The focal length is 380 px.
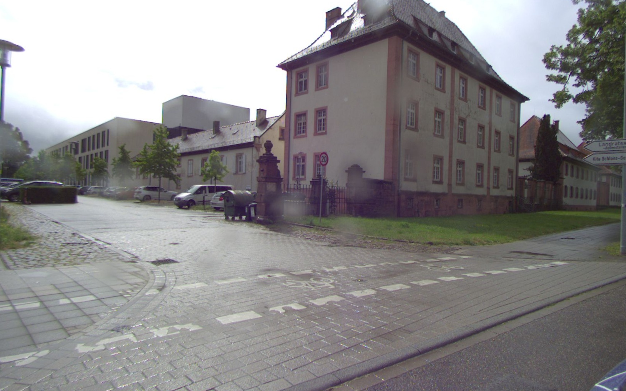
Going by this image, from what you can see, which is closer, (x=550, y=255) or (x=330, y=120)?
(x=550, y=255)

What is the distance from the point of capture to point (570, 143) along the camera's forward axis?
6191 cm

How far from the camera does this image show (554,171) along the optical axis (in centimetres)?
5018

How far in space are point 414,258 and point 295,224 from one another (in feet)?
26.5

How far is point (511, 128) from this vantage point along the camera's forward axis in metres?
38.2

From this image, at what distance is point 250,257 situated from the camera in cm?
835

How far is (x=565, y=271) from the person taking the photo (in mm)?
7855

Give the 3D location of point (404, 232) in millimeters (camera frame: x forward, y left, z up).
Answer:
(13933, -3301, -1298)

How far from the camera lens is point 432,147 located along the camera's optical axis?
2759 centimetres

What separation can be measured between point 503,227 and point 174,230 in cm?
1378

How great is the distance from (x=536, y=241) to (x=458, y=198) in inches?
672

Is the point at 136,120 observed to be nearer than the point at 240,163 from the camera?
No

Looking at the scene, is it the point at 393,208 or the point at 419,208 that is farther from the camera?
the point at 419,208

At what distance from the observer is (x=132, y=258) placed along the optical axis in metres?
7.96

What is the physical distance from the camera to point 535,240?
14.1 metres

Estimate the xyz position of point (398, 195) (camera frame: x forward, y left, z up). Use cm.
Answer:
(2455, -544, 1)

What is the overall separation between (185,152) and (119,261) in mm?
39669

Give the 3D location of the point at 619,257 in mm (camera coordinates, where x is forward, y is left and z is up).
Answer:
(10684, -8351, -1610)

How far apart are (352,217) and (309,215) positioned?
7.08 feet

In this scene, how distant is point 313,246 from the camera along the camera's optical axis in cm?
1074

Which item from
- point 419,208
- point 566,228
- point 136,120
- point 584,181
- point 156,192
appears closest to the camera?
point 566,228

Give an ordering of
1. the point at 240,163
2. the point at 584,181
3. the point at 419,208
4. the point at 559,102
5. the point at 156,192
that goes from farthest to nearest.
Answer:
the point at 584,181 > the point at 156,192 > the point at 240,163 > the point at 419,208 > the point at 559,102

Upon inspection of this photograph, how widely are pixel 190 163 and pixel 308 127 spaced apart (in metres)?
20.6
